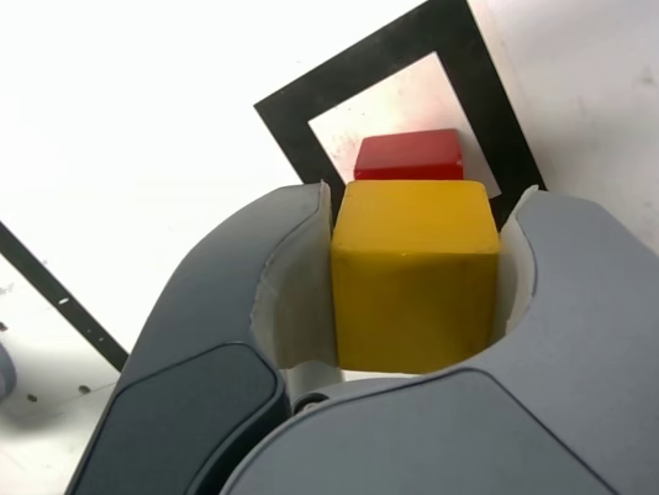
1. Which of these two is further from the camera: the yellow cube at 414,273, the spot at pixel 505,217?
The spot at pixel 505,217 is further away.
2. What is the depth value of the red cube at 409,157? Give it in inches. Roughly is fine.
It's roughly 7 inches from the lens.
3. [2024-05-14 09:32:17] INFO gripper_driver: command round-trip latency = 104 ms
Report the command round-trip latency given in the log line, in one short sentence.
The command round-trip latency is 104 ms.
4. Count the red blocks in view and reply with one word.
One
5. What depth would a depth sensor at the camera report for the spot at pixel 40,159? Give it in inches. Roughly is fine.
10 inches from the camera.
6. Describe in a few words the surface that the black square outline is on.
A white, slightly marked surface
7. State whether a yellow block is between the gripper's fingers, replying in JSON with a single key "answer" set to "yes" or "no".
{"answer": "yes"}
